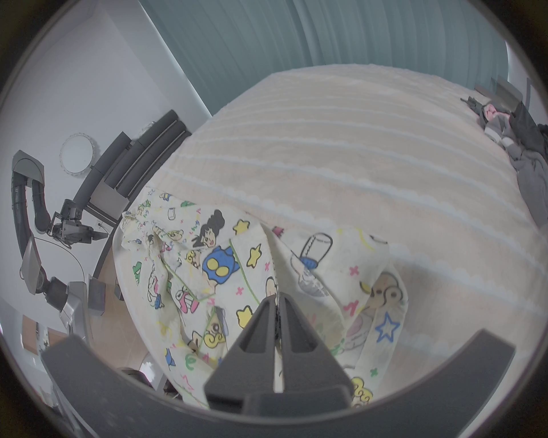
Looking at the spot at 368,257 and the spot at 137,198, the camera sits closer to the spot at 368,257.
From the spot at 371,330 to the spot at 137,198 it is 73cm.
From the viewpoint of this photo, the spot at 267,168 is 25cm away.
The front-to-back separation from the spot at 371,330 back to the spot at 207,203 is 16cm.
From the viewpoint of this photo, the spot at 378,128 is 22cm away.
